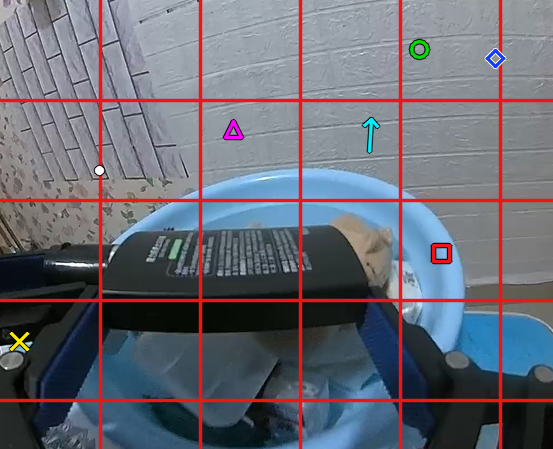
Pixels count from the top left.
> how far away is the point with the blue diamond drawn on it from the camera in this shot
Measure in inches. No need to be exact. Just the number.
19
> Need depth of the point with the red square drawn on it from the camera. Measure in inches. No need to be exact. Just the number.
7
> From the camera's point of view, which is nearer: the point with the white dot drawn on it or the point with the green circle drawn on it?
point with the green circle drawn on it
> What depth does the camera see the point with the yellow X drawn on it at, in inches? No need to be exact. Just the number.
3
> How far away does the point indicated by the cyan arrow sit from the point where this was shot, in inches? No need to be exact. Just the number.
25
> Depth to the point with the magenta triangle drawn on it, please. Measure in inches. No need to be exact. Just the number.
28
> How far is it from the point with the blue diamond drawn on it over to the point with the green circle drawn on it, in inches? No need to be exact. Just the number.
6
